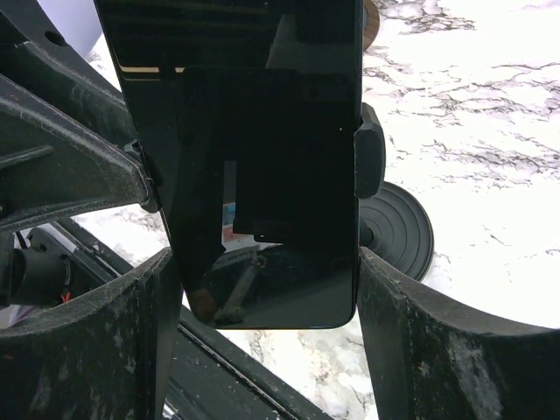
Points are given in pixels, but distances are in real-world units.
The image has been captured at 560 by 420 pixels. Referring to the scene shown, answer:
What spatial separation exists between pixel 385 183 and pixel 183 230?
222 mm

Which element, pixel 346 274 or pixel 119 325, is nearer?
pixel 119 325

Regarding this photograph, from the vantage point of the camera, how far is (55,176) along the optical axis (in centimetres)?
11.7

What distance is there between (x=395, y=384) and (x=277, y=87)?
0.09m

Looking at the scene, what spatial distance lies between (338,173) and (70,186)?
9.1 cm

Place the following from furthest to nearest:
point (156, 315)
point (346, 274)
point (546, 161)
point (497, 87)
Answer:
point (497, 87) > point (546, 161) > point (346, 274) > point (156, 315)

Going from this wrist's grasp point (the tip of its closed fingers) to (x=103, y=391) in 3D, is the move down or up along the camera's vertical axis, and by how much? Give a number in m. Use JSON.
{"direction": "down", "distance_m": 0.022}

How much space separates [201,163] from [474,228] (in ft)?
0.82

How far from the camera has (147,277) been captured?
4.17 inches

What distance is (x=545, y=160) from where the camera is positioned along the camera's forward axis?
27.3cm

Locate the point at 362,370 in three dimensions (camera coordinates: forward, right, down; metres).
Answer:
(0.280, 0.066, 0.130)

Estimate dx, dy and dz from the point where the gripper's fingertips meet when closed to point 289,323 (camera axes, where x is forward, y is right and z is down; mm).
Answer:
(1, 9, 29)

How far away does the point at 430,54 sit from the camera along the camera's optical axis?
0.34 metres

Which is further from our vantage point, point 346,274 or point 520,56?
point 520,56

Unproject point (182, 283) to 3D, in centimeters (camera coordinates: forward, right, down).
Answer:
(13.7, -4.0, 2.8)

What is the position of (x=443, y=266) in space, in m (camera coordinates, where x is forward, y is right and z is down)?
(0.279, 0.131, 0.044)

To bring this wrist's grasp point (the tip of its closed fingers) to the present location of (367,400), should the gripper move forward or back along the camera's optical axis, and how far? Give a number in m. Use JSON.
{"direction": "forward", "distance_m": 0.123}

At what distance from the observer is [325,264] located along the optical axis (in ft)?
0.42

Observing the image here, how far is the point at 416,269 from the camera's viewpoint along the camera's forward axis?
272mm

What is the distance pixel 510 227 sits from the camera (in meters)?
0.27

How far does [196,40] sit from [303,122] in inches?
1.41

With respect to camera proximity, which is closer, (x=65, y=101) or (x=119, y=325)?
(x=119, y=325)

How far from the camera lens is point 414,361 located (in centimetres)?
8.1

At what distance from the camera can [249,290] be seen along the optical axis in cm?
13.9

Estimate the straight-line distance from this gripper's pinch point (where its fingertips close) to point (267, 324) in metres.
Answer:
0.03

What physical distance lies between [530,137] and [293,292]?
0.27 m

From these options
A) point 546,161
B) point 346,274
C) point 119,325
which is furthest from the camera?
point 546,161
